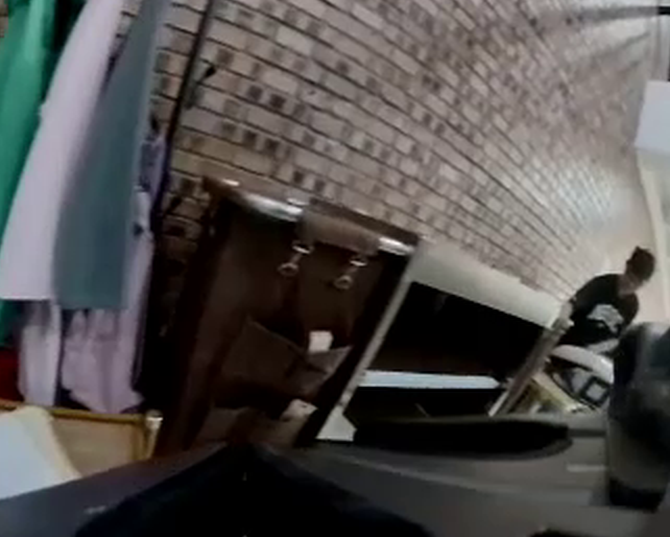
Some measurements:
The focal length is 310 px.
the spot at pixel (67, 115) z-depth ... 28.4 centimetres.
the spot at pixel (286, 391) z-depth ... 54.8 centimetres.
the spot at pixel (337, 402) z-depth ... 60.9 centimetres.
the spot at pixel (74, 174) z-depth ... 30.9 centimetres.
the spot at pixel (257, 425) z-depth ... 55.7 centimetres.
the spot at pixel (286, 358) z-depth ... 48.5 centimetres.
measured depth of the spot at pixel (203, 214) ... 83.5 centimetres.
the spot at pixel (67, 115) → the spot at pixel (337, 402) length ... 66.0 centimetres.
